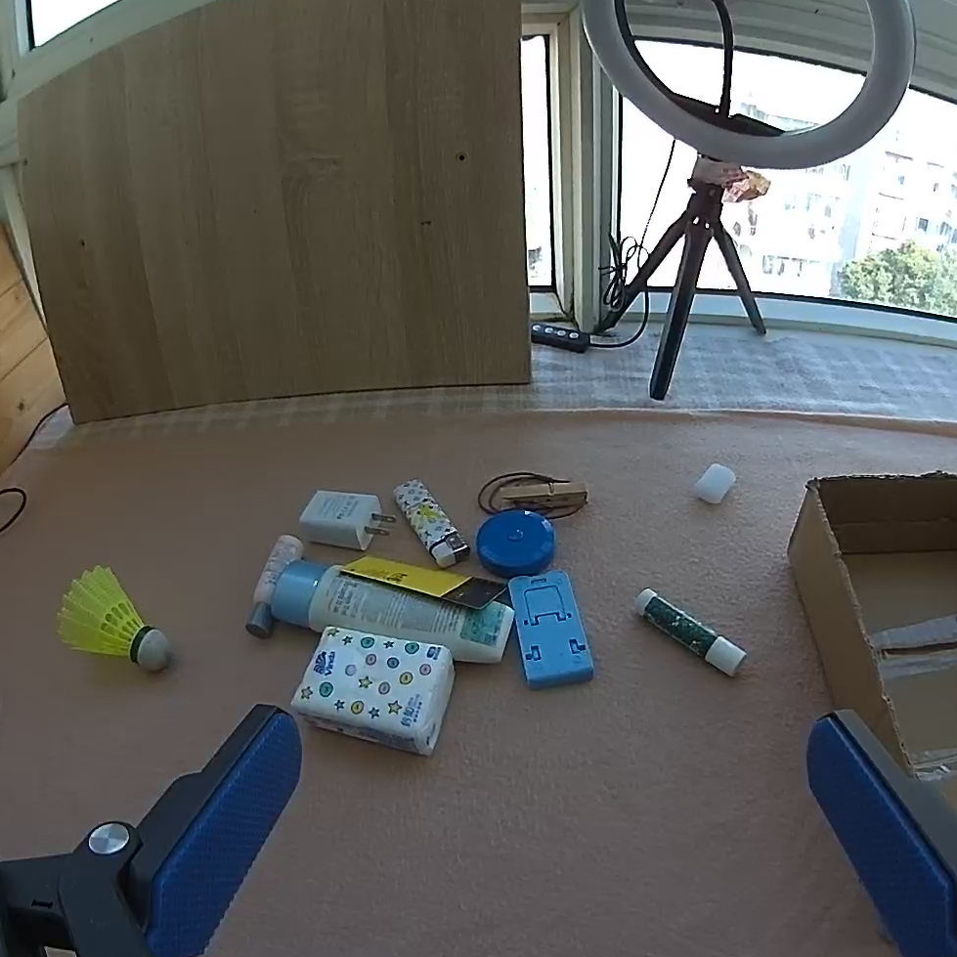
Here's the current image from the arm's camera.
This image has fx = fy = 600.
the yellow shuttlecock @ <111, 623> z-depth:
30.7 cm.
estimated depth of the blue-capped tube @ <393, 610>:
32.4 cm.
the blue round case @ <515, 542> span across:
5.1 cm.
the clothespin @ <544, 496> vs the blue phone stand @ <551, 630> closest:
The blue phone stand.
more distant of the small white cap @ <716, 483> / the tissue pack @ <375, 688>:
The small white cap.
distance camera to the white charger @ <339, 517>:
38.4 cm.
